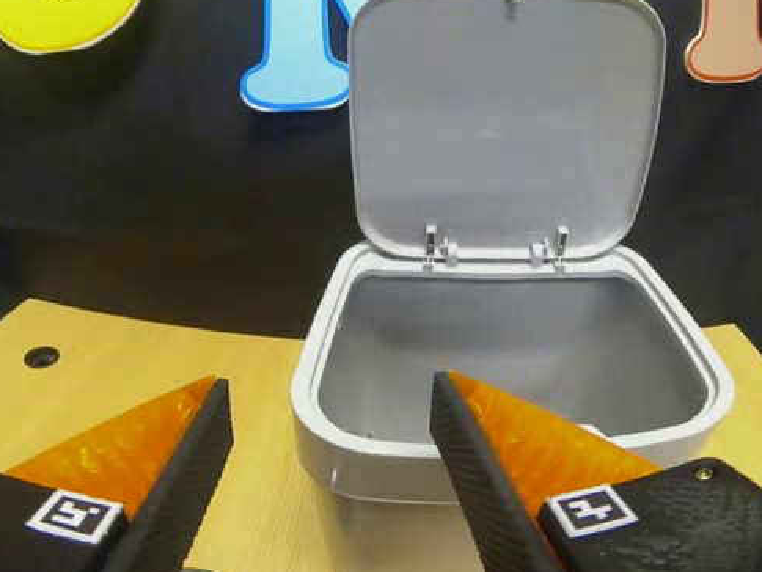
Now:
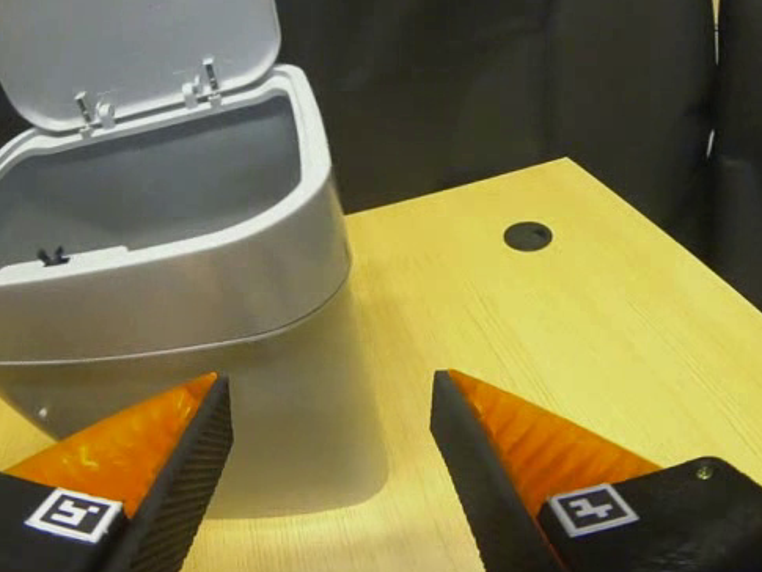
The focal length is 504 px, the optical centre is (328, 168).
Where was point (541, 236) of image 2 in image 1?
hidden
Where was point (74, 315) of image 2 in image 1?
hidden
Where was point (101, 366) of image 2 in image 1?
hidden
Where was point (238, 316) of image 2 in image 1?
hidden
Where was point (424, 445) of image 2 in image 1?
hidden
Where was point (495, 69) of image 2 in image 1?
[712, 237]
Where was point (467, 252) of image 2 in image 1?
hidden
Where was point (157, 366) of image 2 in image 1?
hidden
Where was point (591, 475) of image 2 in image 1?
on the gripper
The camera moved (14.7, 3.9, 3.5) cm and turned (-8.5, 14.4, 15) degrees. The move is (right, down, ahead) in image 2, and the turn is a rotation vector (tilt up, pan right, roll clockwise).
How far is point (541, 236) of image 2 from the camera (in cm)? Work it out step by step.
Match in image 1: hidden, so can't triangulate
Depth ~ 50.0 cm
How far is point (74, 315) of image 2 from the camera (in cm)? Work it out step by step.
Match in image 1: hidden, so can't triangulate
Depth ~ 14.3 cm
